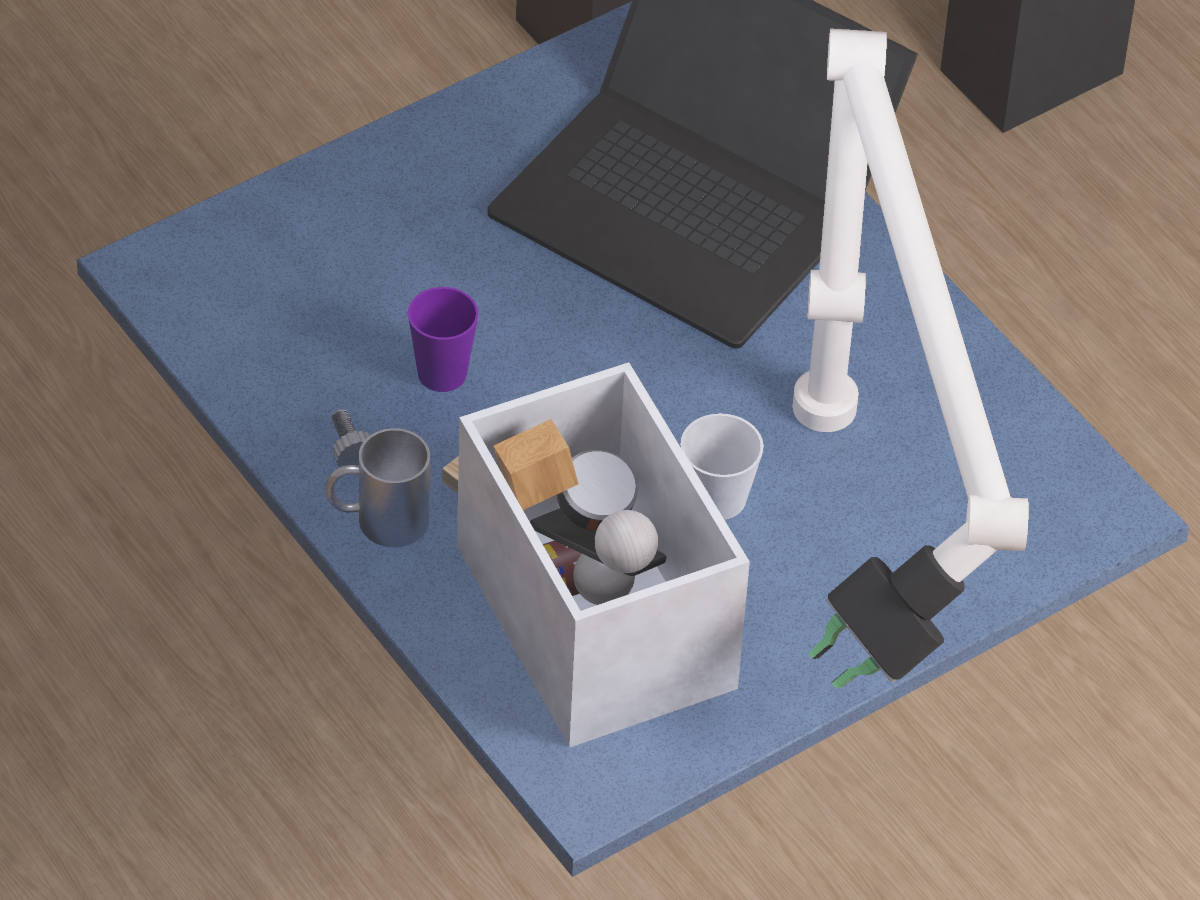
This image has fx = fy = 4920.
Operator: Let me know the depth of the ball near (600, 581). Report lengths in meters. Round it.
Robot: 5.3 m.
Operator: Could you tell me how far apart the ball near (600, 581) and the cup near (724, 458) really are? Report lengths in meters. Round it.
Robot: 0.3 m.
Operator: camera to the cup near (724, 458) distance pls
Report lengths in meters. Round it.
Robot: 5.5 m.
